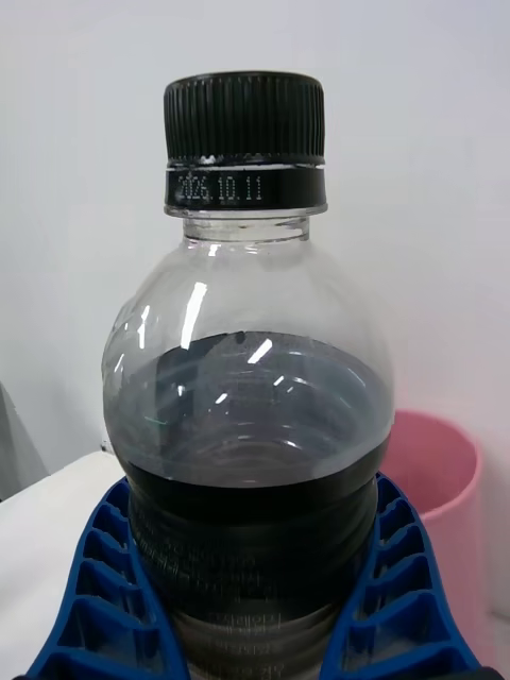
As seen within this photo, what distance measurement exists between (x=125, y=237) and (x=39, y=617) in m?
0.53

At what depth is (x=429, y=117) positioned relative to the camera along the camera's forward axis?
11.95 inches

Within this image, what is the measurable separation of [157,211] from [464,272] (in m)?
0.38

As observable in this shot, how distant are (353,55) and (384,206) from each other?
4.63 inches

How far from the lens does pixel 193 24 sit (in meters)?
0.41

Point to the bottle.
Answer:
(250,404)

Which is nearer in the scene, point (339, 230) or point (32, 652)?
point (339, 230)

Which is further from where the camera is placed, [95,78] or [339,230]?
[95,78]

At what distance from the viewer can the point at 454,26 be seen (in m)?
0.28

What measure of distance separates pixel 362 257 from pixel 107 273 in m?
0.46

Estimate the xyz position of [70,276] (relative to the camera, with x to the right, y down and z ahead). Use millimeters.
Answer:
(-339, -125, 784)

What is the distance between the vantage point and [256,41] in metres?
0.37

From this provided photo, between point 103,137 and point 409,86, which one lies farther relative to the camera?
point 103,137

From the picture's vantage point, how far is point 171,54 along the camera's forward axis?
17.26 inches

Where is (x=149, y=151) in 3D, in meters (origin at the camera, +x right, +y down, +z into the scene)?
(-0.127, -0.240, 0.519)

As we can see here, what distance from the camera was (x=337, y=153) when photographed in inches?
14.12

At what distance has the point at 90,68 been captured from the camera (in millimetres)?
534

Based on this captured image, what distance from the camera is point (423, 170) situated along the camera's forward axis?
319mm
